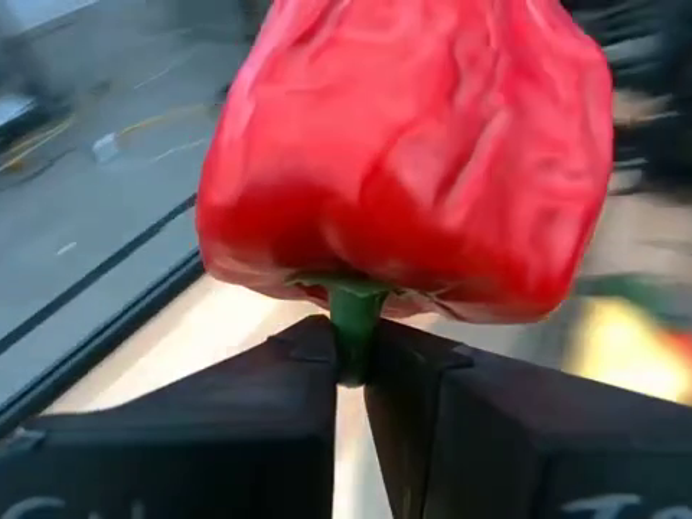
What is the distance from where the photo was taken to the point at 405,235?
0.070 metres

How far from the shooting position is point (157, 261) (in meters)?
2.013

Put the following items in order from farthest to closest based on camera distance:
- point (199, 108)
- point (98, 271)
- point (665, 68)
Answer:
point (199, 108) > point (98, 271) > point (665, 68)

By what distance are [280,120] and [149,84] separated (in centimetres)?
392.3

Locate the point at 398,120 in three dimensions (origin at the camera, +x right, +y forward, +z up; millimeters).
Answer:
(8, 69, 20)

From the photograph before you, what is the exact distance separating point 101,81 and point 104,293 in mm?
2296

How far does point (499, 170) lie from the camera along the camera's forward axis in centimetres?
7.3

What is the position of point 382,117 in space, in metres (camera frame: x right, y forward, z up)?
(0.005, 0.069, 0.021)

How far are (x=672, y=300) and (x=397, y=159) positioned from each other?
448 millimetres

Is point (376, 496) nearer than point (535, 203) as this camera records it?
No

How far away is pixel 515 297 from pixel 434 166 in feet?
0.089

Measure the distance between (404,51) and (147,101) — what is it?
365.2 centimetres

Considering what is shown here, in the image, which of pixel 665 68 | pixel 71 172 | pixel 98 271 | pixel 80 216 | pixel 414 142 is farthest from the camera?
pixel 71 172

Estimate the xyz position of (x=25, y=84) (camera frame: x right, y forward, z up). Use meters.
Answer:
(-2.059, 2.832, 1.126)

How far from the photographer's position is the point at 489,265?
7.5 centimetres

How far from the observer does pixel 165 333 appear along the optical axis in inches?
18.06

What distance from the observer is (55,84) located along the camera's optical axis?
119.16 inches

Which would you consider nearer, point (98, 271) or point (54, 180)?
point (98, 271)

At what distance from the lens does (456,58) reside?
7.3 cm

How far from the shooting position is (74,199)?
2450 mm

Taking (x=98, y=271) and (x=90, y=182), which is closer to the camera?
(x=98, y=271)

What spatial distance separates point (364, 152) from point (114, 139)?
3.296 meters

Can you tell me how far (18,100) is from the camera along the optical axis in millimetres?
2774
